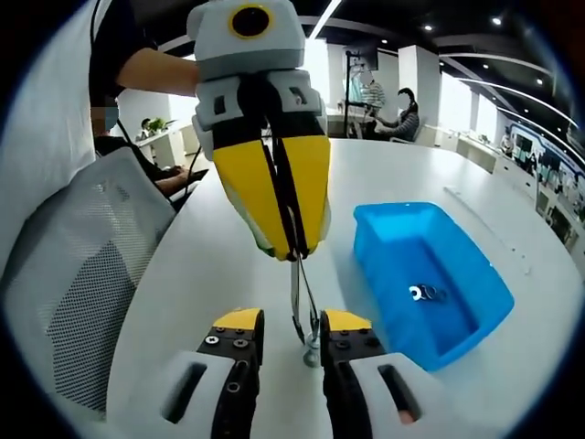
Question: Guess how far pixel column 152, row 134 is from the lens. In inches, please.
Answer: Roughly 99.5 in

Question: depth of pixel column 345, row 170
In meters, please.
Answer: Roughly 0.413 m

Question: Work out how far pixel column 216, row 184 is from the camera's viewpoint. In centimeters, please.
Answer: Roughly 37.9 cm

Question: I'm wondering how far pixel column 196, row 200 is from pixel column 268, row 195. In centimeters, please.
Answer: Roughly 31.0 cm

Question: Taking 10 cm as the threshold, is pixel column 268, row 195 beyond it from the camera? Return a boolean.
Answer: False

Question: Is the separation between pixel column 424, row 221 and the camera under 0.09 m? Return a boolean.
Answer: False

